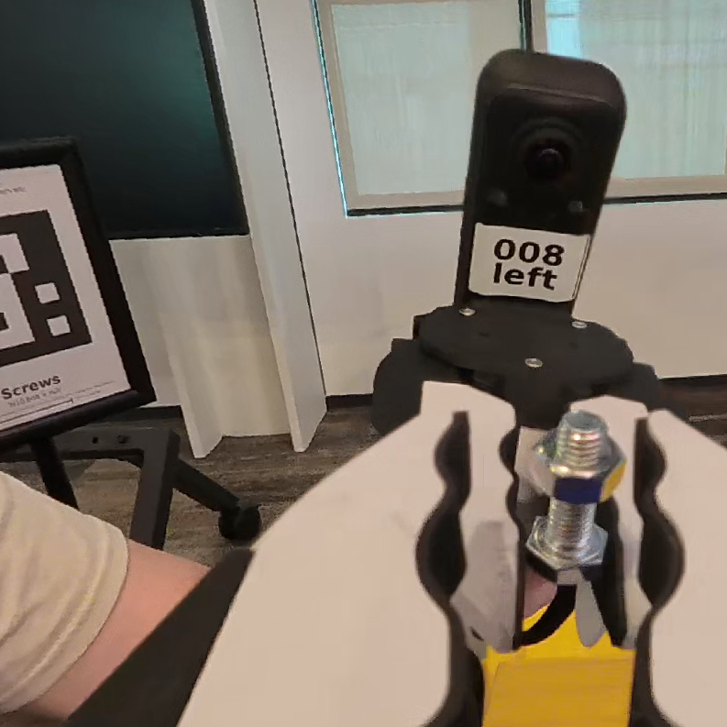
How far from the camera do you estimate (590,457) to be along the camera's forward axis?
0.437ft

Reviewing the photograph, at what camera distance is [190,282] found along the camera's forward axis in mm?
2885

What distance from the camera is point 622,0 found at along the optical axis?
2.627 meters

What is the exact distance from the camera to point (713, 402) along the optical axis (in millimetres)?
2682

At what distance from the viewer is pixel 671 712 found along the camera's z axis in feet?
0.209

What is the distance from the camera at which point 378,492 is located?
4.21 inches

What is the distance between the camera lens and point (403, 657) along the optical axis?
77 millimetres

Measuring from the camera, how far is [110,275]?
0.993 meters

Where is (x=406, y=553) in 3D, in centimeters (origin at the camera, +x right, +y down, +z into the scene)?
(0.6, 2.4, 9.3)

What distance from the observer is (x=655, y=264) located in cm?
276.7
